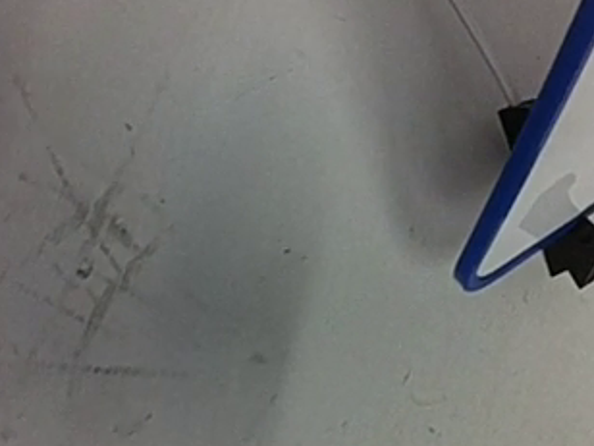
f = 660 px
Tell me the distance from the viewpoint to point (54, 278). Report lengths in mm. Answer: The distance from the camera to point (54, 278) is 170 millimeters.
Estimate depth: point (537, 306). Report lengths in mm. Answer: The distance between the lens and point (537, 306) is 244 millimeters.
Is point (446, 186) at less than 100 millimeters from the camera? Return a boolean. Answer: false
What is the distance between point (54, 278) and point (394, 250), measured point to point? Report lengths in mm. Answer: distance from point (54, 278) to point (394, 250) is roughly 110 millimeters
